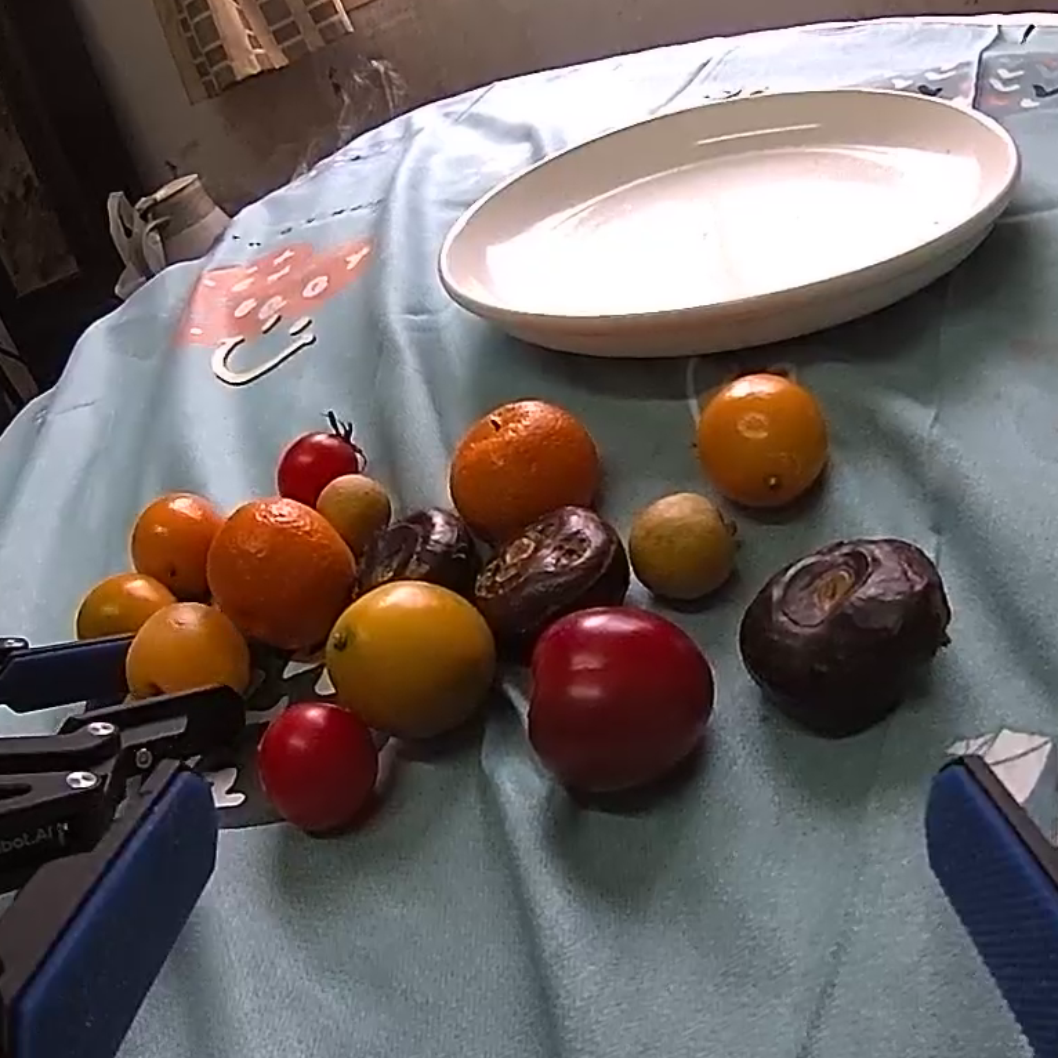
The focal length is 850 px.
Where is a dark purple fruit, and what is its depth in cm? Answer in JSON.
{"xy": [845, 624], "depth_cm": 16.3}
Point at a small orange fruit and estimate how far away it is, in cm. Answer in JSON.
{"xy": [285, 575], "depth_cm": 23.3}
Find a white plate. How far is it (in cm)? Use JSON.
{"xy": [783, 213], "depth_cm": 35.8}
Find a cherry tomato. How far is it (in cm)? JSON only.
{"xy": [315, 749], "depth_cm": 18.7}
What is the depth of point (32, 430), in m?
0.486
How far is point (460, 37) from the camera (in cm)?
118.0
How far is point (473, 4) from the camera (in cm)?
113.3
